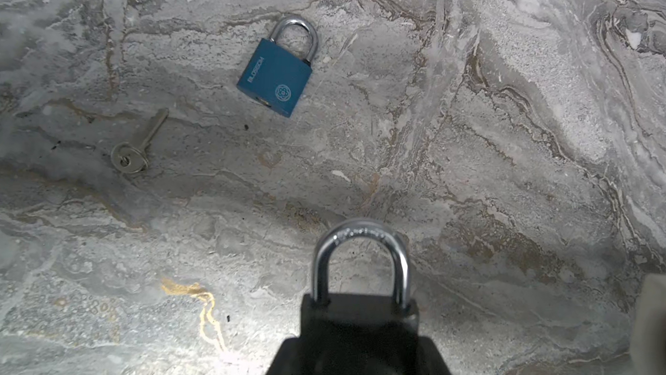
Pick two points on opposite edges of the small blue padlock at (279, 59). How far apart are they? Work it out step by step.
True span ≈ 3.6 cm
Edges: (257, 47), (309, 75)
Span in the image = √((309 - 257)² + (75 - 47)²) = 59 px
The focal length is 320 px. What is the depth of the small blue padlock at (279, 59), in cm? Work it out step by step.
Depth = focal length × true span / span in the image = 320 × 3.6 / 59 = 19.5 cm
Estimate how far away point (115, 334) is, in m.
0.188
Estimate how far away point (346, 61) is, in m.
0.238
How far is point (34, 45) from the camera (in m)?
0.185
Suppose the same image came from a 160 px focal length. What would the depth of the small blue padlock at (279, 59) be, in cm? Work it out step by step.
Depth = focal length × true span / span in the image = 160 × 3.6 / 59 = 9.8 cm
